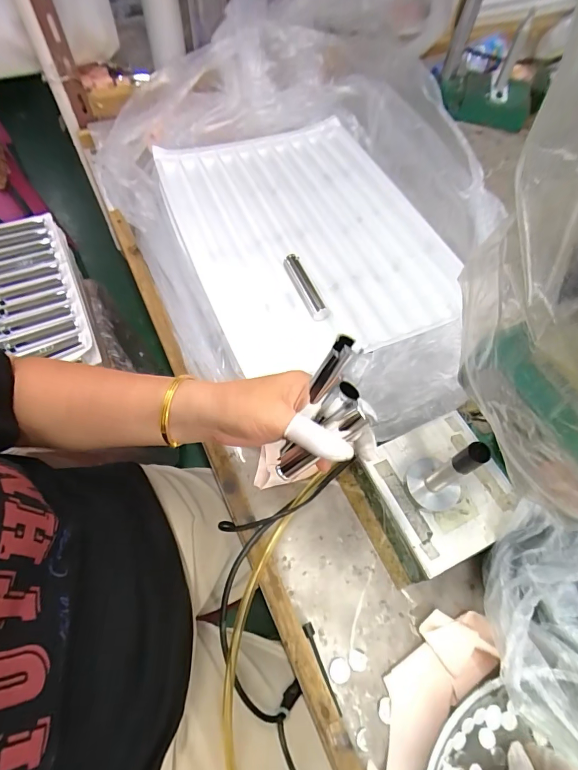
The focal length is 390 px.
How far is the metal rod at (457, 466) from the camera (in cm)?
32.0
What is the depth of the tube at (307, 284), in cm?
46.3
